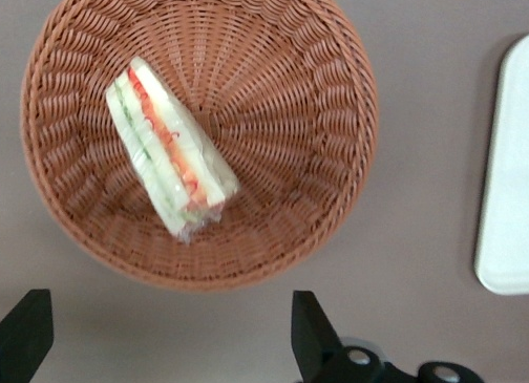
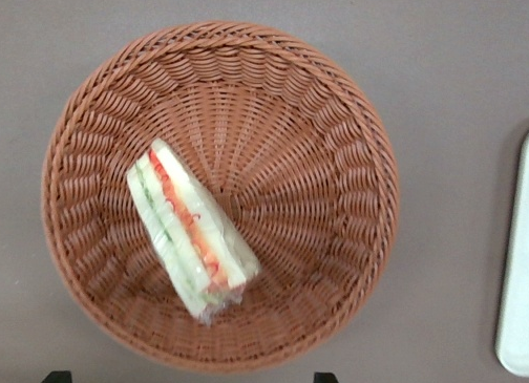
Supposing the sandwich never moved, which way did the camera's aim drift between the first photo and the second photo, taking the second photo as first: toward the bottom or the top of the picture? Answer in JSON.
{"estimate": "the bottom"}
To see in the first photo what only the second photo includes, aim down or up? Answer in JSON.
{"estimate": "up"}
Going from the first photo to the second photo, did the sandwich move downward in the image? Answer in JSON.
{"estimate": "yes"}
